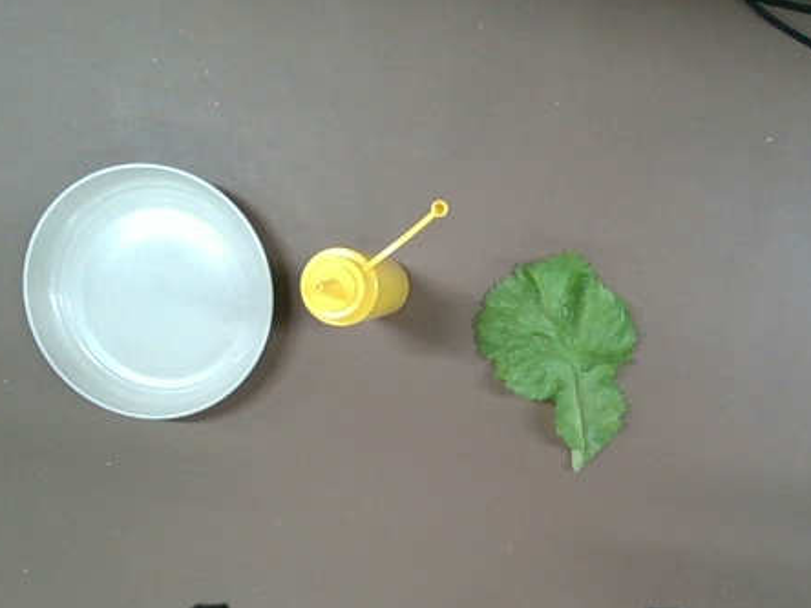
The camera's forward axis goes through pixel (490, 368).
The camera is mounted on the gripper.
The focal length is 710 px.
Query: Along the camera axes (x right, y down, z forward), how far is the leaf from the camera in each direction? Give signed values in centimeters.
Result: (5.1, -2.7, 54.7)
